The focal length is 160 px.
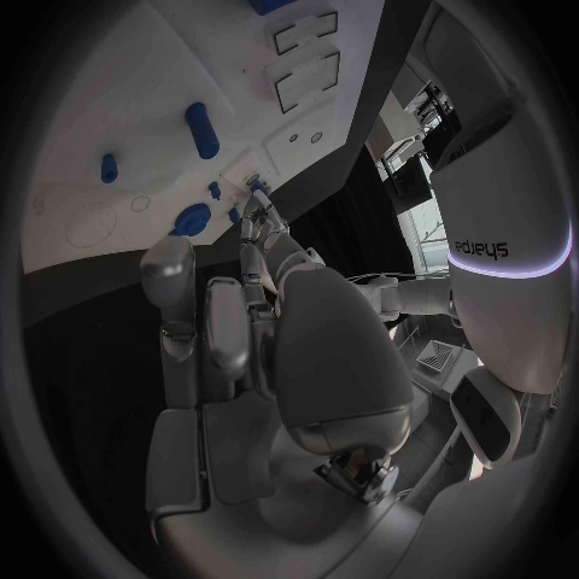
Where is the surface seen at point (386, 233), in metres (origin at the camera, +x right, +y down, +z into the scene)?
(0.961, -0.419, 1.326)

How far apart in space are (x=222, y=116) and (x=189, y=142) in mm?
34

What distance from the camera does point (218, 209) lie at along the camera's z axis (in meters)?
0.27

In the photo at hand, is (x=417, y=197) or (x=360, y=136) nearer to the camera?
(x=360, y=136)

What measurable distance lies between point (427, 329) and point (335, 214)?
309.3cm

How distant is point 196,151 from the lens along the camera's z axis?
0.12 m

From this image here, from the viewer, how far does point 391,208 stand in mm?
1273

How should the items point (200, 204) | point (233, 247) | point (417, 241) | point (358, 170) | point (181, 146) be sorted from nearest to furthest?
1. point (181, 146)
2. point (200, 204)
3. point (233, 247)
4. point (358, 170)
5. point (417, 241)

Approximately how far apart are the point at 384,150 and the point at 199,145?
1.69 metres

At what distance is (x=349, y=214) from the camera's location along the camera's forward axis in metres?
1.39

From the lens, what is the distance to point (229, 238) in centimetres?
45.4

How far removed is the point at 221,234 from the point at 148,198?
24.8 centimetres

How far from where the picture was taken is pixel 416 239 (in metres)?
2.74

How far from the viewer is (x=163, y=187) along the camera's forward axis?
13.1 centimetres

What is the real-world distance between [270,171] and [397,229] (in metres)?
1.53

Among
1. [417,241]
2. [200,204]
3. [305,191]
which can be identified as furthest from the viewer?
[417,241]

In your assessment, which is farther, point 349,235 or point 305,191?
point 349,235

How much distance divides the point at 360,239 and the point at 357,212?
0.670ft

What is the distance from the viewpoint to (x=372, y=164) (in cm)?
126.0

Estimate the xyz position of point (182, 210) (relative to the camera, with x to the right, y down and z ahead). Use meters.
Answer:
(-0.153, -0.093, 0.201)

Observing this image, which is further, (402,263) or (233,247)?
(402,263)

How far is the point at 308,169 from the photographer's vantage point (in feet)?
1.10

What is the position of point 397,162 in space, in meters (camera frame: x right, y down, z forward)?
(1.908, -1.725, 2.041)
